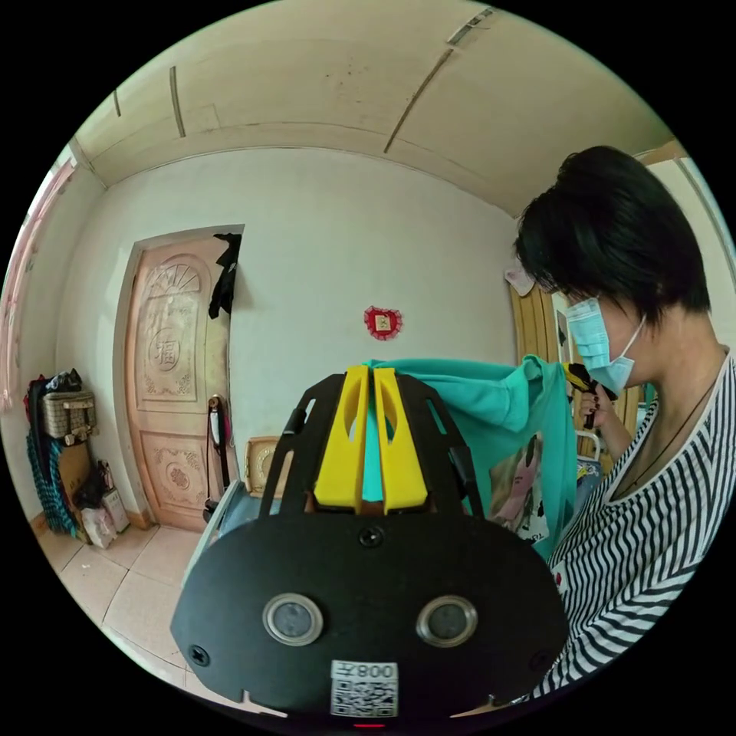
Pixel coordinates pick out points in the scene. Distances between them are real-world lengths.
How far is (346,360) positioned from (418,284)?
2.687 feet

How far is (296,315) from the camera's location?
1.326m

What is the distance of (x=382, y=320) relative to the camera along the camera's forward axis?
4.872 ft

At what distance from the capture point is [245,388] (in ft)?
4.076

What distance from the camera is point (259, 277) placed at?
1.252m

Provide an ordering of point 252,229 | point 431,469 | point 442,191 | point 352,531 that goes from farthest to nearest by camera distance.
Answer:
point 442,191, point 252,229, point 431,469, point 352,531

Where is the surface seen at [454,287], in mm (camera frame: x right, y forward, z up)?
(708, 1660, 739)

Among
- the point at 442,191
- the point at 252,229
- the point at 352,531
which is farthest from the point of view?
the point at 442,191

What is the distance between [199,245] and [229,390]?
3.797 feet

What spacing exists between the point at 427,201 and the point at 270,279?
1601 mm

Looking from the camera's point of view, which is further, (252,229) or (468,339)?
(468,339)

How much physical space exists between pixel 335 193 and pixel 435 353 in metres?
1.541

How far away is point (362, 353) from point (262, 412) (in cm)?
76.2

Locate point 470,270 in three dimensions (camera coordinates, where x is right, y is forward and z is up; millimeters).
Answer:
(913, 1716, 961)

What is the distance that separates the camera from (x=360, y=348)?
4.729 feet

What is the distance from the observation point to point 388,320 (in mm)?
1496

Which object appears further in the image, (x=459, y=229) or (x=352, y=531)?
(x=459, y=229)

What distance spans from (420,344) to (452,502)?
5.135 ft

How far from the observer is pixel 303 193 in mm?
1303

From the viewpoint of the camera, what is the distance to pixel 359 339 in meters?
1.440

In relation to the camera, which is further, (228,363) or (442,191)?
(442,191)

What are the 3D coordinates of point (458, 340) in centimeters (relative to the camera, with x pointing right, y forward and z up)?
(71.1, 165.7, 28.8)

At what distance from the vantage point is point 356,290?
143.3cm
